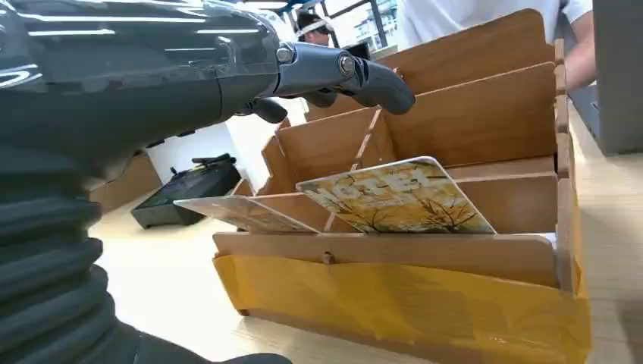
Let me check the distance from point (407, 71) to point (519, 20). (Unit: centimeters) No need to be exact. 8
Point (231, 270) is how far from the camera (centimeters)? No need to be exact. 22
Quick one: depth of the yellow patterned card located at (395, 199) (centimeters)? No need to be exact. If it isn't there, say "N/A". 11
